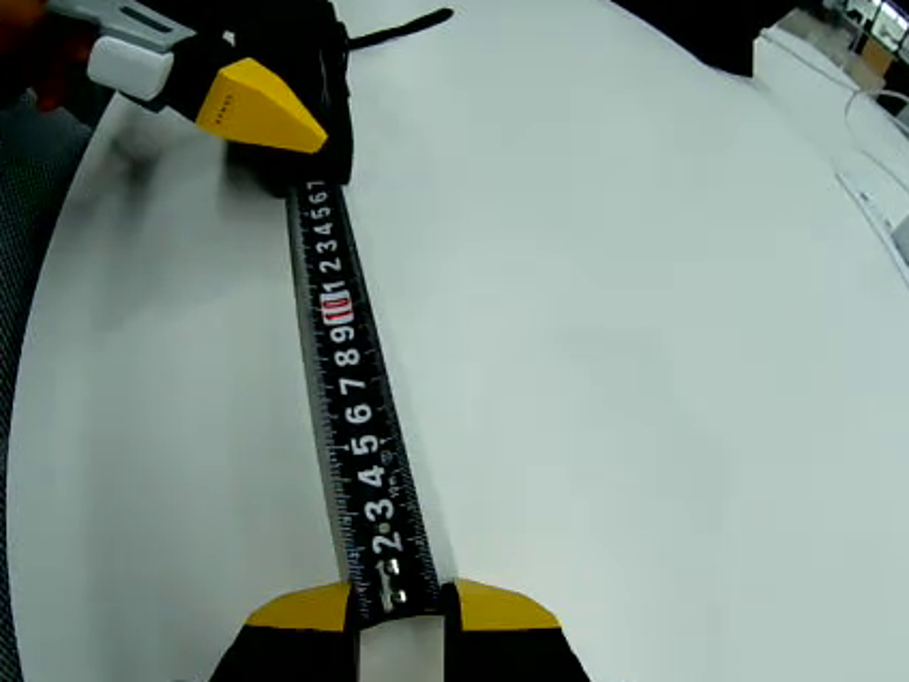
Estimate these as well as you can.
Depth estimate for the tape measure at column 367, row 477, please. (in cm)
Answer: 11.8 cm
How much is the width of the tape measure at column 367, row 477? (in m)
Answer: 0.023 m
